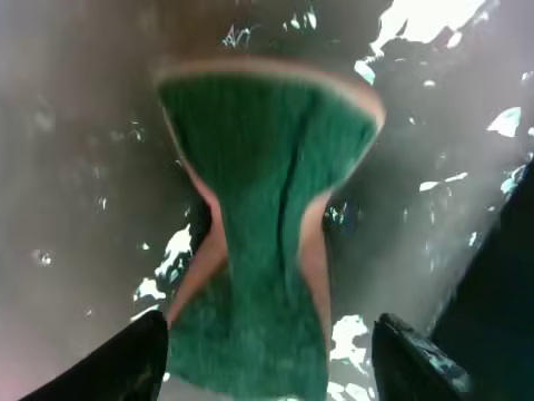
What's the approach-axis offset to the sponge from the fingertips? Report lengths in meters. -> 0.011
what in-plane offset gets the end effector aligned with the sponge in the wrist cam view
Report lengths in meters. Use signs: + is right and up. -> [+0.002, +0.050]
